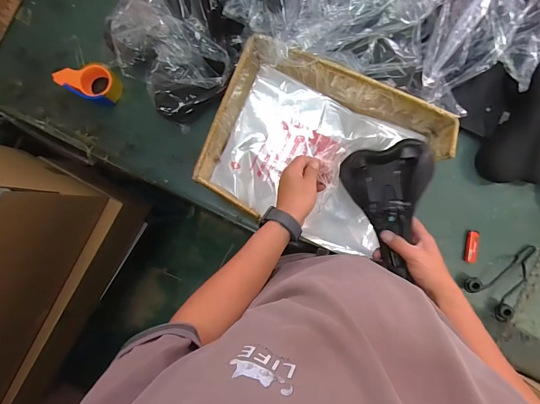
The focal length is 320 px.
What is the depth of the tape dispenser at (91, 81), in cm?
80.5
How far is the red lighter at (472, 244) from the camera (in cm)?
75.5
